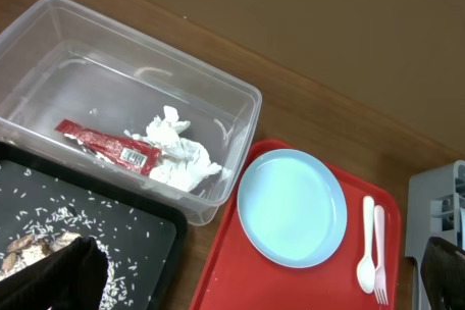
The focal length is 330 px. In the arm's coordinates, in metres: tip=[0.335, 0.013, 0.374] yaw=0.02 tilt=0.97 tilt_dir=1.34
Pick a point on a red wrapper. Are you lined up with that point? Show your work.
Red wrapper: pixel (128, 152)
Where the gripper would land if it went straight down: (161, 290)
Offset right in the image: about -0.067 m
Offset up in the image: about 0.167 m
Image right, in the arm's axes = (cos(yaw), sin(yaw)) = (cos(0.02), sin(0.02)) = (1.000, 0.020)
Image up, in the arm's axes = (-sin(yaw), cos(yaw)) = (-0.020, 1.000)
Move = offset right * image right + offset up * image up = -0.067 * (1.000, 0.020) + 0.167 * (-0.020, 1.000) = (-0.070, 0.166) m
Goal = tip + move = (0.335, 0.013) + (-0.070, 0.166) = (0.265, 0.179) m
Distance to move = sqrt((-0.070)^2 + 0.166^2) = 0.180 m
Lined up (within 0.02 m)? 0.180 >= 0.02, so no
